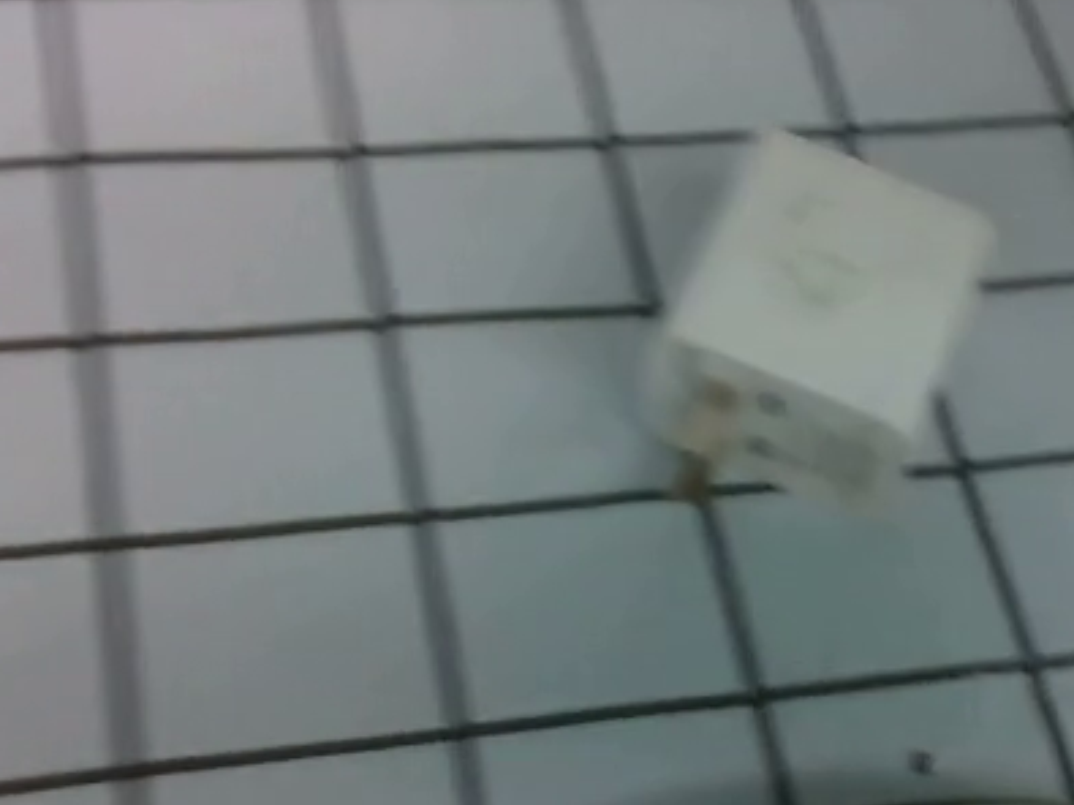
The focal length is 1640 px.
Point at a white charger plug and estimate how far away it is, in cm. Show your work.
Location: (817, 316)
Edge pixels: (750, 475), (877, 171)
Apparent span = sqrt((877 - 750)^2 + (475 - 171)^2) = 329 px
Real span ≈ 6.4 cm
Distance = focal length * real span / apparent span = 1640 * 6.4 / 329 = 31.9 cm
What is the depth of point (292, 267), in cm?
31.0
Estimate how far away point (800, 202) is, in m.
0.306
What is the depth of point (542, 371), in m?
0.307
